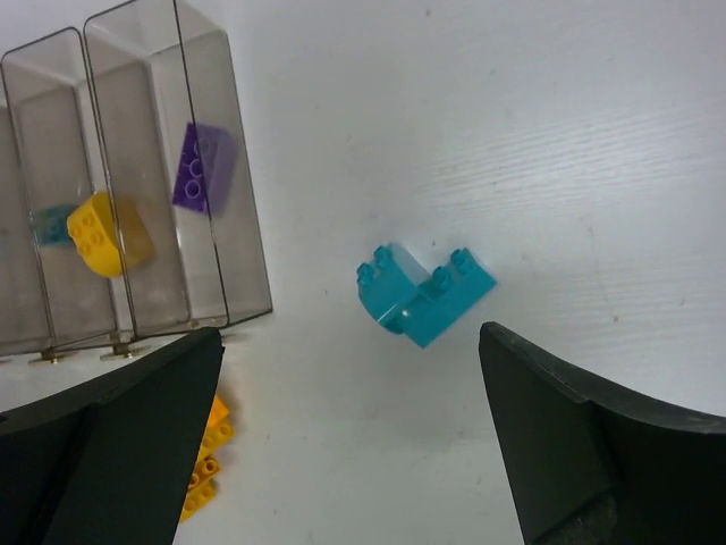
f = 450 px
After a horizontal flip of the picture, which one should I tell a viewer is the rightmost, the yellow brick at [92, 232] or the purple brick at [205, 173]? the yellow brick
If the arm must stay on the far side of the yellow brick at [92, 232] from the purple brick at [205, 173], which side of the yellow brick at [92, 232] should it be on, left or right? left
